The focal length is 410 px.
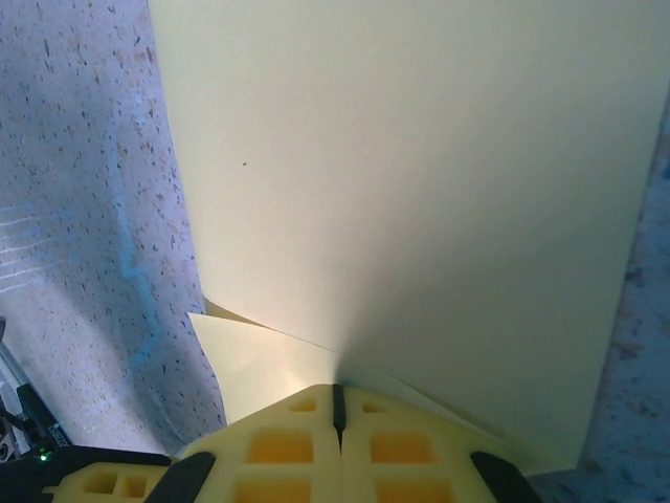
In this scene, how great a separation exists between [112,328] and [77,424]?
177mm

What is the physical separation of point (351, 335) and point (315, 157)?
1.46 inches

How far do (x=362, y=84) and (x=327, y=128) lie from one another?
1.1 centimetres

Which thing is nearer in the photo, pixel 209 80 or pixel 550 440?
pixel 550 440

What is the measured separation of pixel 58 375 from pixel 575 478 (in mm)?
342

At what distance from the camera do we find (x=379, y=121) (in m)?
0.068

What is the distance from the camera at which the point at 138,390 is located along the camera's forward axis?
189 mm

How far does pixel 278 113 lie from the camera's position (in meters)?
0.082

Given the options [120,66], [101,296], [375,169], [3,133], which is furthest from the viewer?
[3,133]

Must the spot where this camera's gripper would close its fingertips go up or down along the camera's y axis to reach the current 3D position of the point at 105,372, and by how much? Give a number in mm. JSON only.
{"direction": "down", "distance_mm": 28}

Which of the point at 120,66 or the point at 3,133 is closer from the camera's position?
the point at 120,66

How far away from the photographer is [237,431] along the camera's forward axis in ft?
0.225

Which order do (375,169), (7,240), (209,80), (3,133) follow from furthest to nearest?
(7,240) > (3,133) > (209,80) > (375,169)

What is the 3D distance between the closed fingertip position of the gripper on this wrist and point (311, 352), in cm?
1.4

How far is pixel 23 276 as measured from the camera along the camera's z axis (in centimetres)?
27.8

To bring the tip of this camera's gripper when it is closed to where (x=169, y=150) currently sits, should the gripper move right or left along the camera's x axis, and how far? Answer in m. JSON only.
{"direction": "left", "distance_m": 0.047}

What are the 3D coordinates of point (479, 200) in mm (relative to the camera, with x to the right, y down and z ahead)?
(21, -8, 61)

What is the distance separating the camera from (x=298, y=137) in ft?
0.264

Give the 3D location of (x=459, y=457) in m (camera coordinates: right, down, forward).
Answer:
(0.018, 0.030, 0.060)

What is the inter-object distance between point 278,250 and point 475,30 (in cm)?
5.9

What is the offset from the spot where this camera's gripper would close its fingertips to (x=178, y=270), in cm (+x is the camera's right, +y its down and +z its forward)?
(-5.1, -3.0, 3.6)

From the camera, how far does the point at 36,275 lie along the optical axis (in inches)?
10.06

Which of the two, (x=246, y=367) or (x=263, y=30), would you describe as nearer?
(x=263, y=30)

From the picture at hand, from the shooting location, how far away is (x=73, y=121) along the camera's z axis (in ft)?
0.487

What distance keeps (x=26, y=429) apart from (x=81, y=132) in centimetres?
36.8

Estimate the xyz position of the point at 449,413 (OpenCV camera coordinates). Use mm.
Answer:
(21, 29, 75)

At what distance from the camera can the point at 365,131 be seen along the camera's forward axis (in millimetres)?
70
